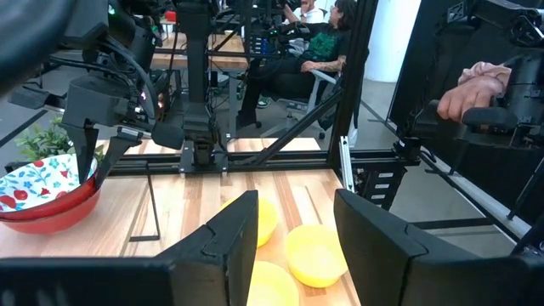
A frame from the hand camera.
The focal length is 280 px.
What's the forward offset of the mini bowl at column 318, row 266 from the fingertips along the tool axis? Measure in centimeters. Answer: 30.5 centimeters.
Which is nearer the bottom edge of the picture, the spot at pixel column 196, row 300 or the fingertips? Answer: The spot at pixel column 196, row 300 is closer to the bottom edge than the fingertips.
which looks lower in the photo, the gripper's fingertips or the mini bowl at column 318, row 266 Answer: In the photo, the mini bowl at column 318, row 266 appears lower than the gripper's fingertips.
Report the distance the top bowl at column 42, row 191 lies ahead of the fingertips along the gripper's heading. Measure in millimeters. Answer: 232 millimeters more.
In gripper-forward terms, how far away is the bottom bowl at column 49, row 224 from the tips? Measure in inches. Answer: Around 6.6 inches to go.
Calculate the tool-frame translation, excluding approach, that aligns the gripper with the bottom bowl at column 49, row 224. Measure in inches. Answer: Move 10.5 inches left and 4.9 inches down.
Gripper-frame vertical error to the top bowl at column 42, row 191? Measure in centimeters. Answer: It's 11.6 centimeters down.
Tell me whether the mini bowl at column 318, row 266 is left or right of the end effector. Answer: Right!
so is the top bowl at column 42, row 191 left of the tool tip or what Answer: yes
